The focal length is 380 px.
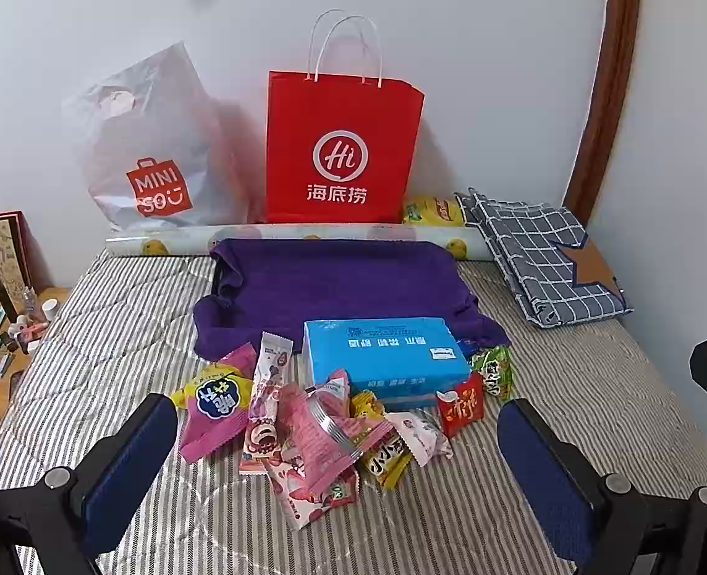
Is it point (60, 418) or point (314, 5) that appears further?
point (314, 5)

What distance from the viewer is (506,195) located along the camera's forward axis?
0.779 meters

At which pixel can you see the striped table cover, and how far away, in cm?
(329,556), 23.9 cm

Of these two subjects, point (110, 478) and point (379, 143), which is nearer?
point (110, 478)

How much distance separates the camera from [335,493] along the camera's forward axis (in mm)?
272

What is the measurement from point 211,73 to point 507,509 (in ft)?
2.383

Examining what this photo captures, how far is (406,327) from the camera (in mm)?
388

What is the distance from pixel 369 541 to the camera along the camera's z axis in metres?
0.253

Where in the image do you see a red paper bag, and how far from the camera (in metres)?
[342,148], 0.554 metres

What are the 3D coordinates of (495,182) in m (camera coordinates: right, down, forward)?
(0.307, -0.224, 0.756)

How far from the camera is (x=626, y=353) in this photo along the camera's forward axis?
0.493 m

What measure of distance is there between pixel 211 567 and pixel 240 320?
289 mm

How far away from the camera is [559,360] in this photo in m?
0.462

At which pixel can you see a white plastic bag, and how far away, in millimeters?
[150, 148], 457 millimeters

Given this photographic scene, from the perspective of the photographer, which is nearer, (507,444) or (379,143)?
(507,444)

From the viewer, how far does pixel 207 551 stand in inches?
8.83

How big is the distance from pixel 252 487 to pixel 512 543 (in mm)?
232

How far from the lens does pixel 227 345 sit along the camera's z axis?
0.383m

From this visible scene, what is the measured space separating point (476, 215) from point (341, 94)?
33.7 cm

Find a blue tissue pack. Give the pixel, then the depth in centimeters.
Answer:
(385,358), 34.9 centimeters

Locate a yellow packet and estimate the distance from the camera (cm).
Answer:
[432, 210], 70.1 cm

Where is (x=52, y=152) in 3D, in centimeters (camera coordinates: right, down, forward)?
(-58.7, -26.9, 53.8)
